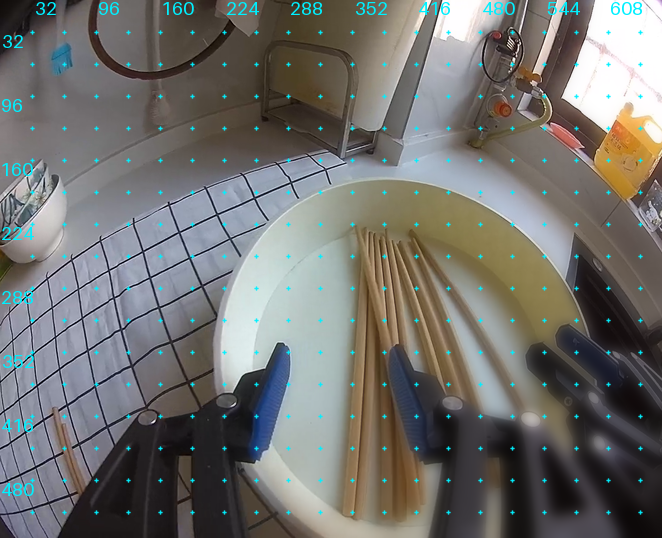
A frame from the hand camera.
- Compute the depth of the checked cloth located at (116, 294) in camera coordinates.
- approximately 8.4 in
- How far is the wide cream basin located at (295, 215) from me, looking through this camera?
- approximately 7.7 in
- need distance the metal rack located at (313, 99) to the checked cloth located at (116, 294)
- approximately 14.6 in
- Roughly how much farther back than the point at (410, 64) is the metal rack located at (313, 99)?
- approximately 2.5 in
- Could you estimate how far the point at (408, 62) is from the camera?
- approximately 11.6 in
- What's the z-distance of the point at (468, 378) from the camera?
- approximately 7.1 in
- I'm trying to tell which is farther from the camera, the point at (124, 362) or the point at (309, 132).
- the point at (309, 132)
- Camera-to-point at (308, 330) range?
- approximately 7.8 in
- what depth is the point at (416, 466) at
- approximately 5.5 in
